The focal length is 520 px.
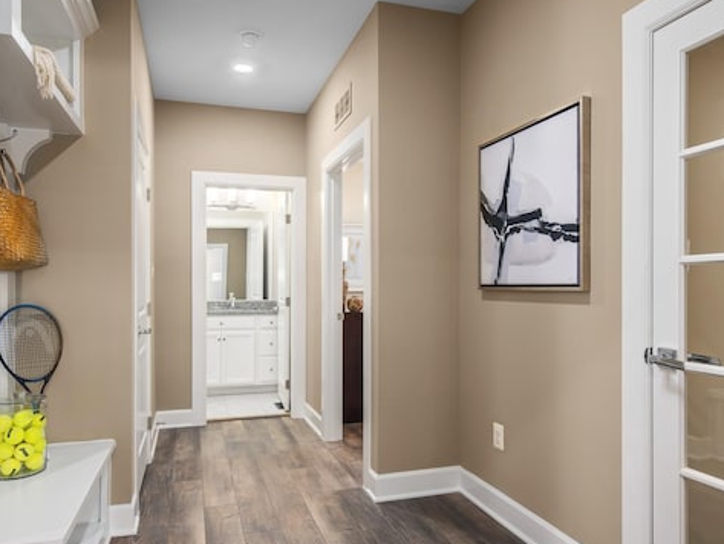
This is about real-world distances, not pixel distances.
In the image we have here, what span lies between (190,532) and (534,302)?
182cm

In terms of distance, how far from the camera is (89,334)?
2213 mm

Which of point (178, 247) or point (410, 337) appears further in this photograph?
point (178, 247)

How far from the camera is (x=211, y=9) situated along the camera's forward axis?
9.08ft

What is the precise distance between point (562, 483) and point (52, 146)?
2516 mm

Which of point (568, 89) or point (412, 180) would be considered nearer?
point (568, 89)

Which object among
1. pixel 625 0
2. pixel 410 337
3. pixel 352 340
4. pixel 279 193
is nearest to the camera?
pixel 625 0

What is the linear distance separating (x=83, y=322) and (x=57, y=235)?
0.39m

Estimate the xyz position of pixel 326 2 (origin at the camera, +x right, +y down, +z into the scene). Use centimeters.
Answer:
(-19, -139, 272)

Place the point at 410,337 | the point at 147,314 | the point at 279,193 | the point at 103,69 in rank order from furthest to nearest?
1. the point at 279,193
2. the point at 147,314
3. the point at 410,337
4. the point at 103,69

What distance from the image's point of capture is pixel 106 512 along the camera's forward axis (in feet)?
7.08

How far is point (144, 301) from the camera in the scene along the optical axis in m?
3.04

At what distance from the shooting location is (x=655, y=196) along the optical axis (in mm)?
1718

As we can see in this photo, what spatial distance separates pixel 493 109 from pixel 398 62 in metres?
0.57

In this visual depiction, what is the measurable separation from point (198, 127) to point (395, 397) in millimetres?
2687

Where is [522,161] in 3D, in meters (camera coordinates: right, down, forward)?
(0.69, -0.48, 2.32)

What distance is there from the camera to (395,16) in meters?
2.77

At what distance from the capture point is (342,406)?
3.76 m

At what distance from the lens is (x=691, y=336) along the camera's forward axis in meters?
1.62

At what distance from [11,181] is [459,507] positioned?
252cm

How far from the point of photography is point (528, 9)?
7.66 ft

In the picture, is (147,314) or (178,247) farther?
(178,247)

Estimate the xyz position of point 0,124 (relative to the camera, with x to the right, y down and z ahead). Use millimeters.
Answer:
(-1416, -575, 1998)
